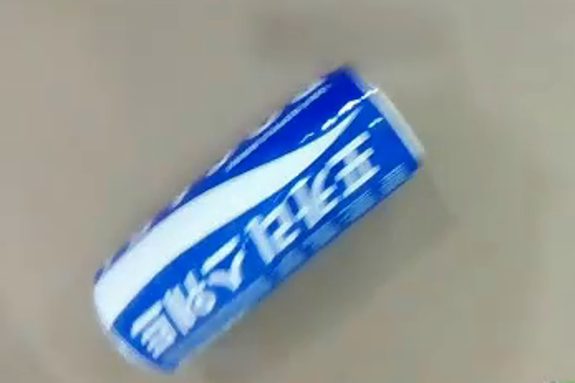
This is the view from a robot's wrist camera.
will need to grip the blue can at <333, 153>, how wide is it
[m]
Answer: I'd say 0.048 metres.
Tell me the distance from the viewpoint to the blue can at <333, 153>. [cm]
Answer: 20.2 centimetres.
